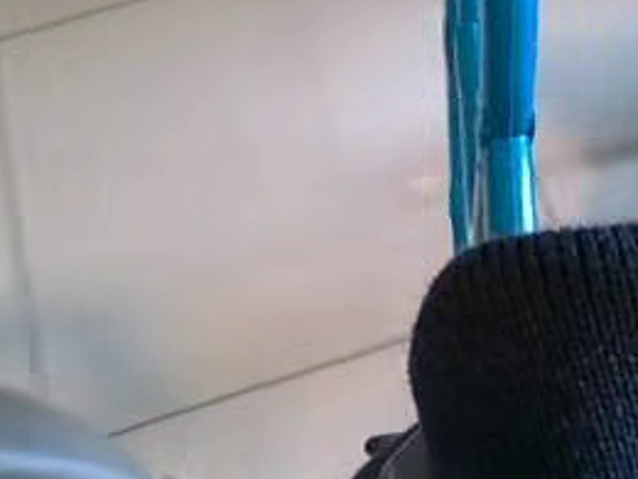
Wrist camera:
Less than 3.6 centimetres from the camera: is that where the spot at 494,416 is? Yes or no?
no
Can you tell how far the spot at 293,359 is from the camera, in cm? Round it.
94
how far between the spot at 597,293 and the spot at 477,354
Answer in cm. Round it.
1
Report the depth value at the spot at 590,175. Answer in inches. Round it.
39
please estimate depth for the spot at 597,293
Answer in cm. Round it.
6
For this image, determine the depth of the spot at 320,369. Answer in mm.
930
